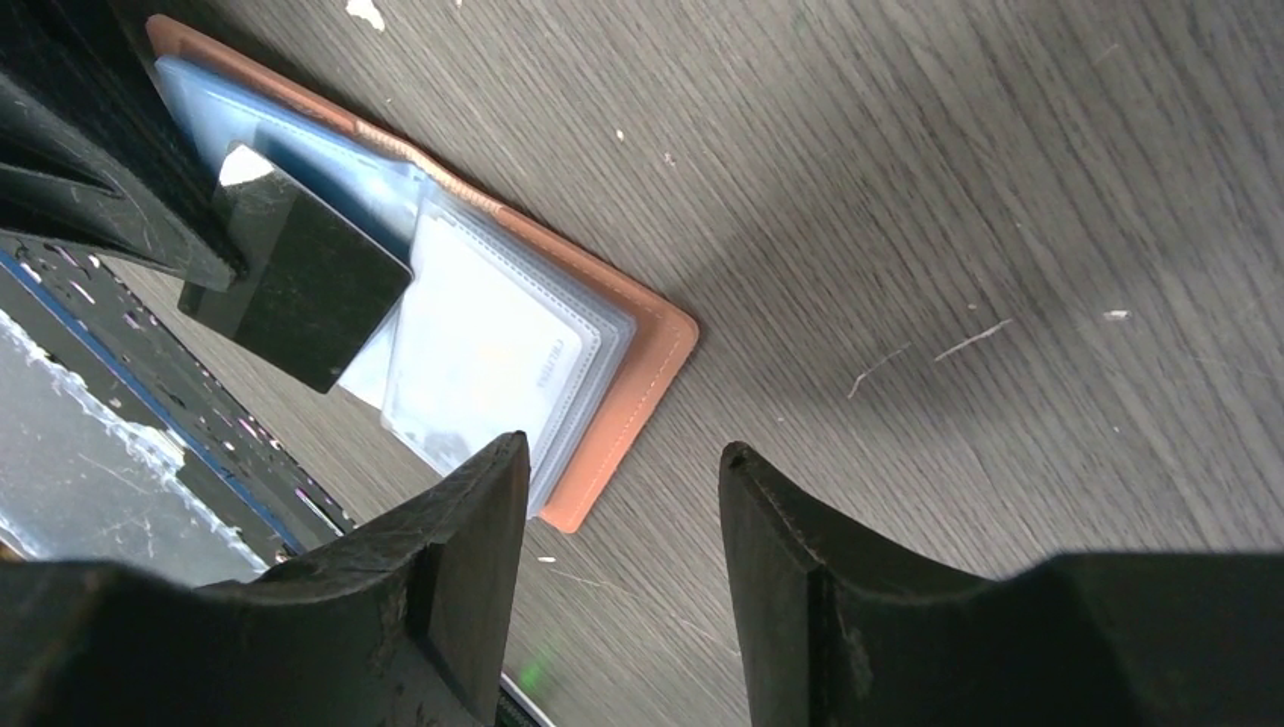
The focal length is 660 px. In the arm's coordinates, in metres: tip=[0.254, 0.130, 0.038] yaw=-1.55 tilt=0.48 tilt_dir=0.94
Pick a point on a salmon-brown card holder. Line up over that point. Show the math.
Salmon-brown card holder: pixel (662, 347)
Where the gripper would land: (661, 388)
Error right in the image ≈ 0.000 m
Error up in the image ≈ 0.012 m
Image right, in the arm's axes = (cos(yaw), sin(yaw)) = (cos(-1.55), sin(-1.55)) = (0.021, -1.000)
Image up, in the arm's axes = (-sin(yaw), cos(yaw)) = (1.000, 0.021)
Move = error right × image right + error up × image up = 0.000 × (0.021, -1.000) + 0.012 × (1.000, 0.021) = (0.012, 0.000) m
New position = tip + move = (0.254, 0.130) + (0.012, 0.000) = (0.266, 0.130) m
Distance to move = √(0.012² + 0.000²) = 0.012 m
Lined up already (within 0.02 m)? 0.012 < 0.02, so yes
